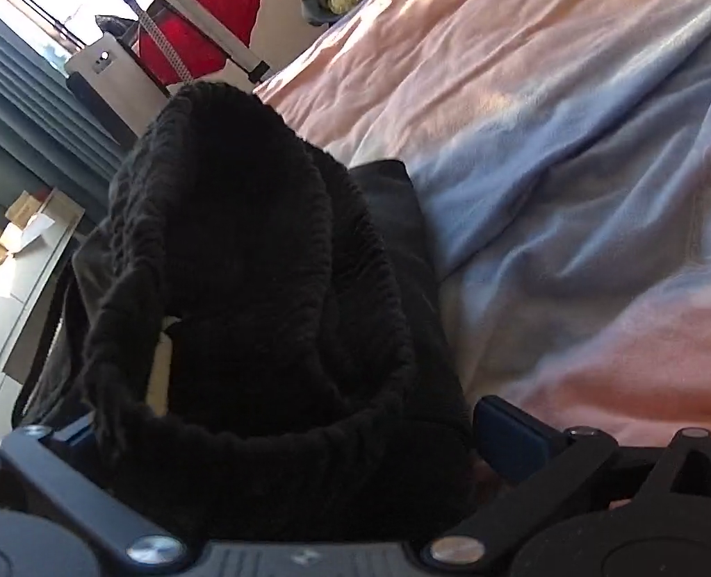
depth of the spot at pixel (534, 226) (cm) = 22.4
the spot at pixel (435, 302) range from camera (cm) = 21.9
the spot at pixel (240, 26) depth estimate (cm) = 126.0
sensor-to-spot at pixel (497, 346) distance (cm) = 20.8
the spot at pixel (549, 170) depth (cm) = 23.1
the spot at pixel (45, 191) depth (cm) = 181.4
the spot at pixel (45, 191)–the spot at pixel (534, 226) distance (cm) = 210.9
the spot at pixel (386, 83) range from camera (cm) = 43.8
